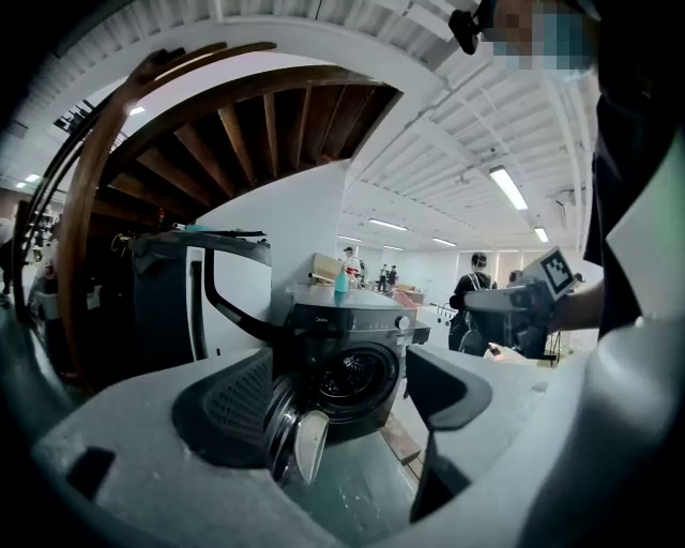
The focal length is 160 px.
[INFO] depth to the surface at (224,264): 0.577 m
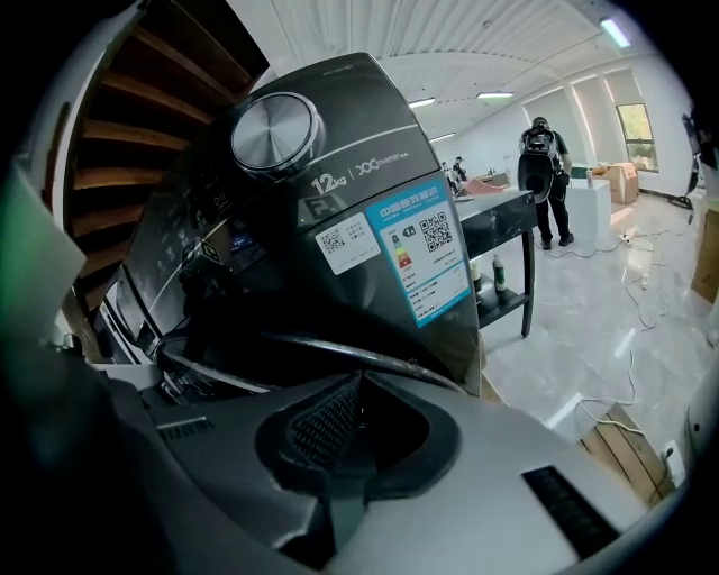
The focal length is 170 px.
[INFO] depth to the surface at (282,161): 0.084 m
